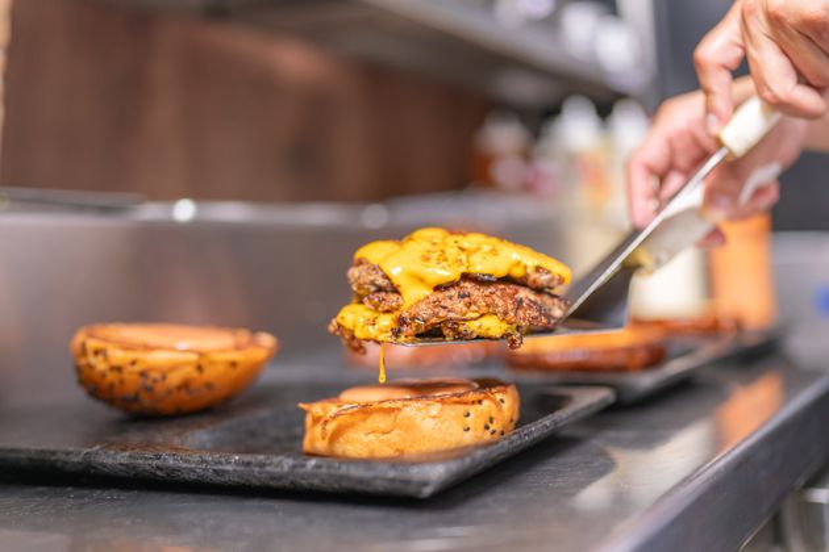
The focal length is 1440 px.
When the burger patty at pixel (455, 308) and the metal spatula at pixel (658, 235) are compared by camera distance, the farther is the metal spatula.
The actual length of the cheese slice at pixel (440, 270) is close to one hundred ten millimetres.
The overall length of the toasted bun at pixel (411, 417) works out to ninety-seven millimetres.
